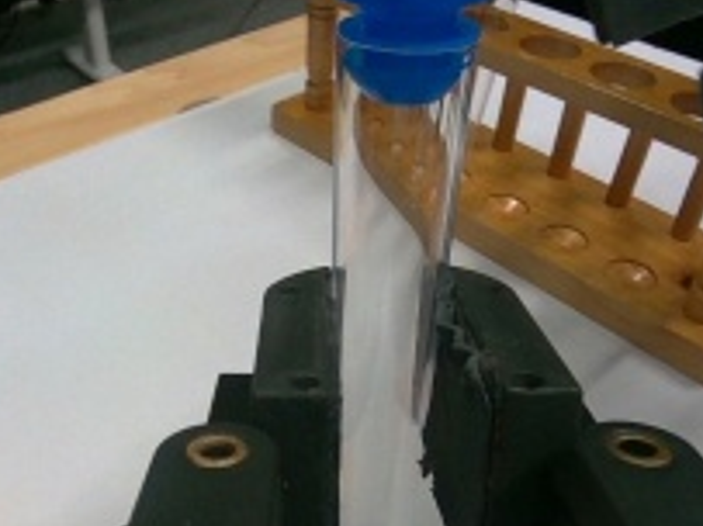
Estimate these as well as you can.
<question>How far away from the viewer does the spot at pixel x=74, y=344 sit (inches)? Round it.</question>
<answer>11 inches</answer>
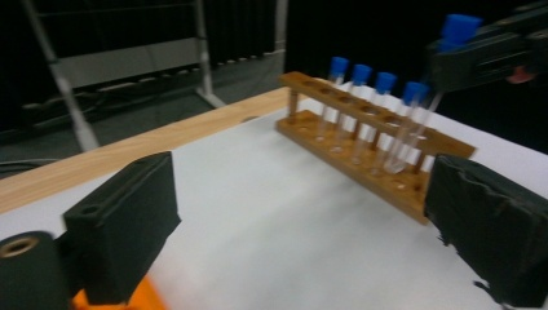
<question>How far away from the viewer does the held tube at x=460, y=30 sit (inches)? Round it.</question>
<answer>6 inches</answer>
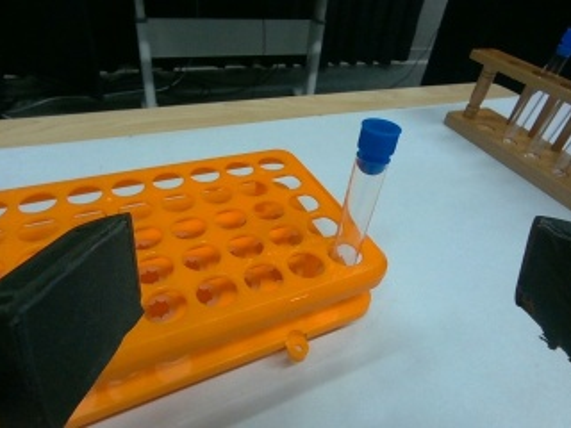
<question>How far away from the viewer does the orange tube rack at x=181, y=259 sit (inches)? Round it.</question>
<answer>7 inches</answer>
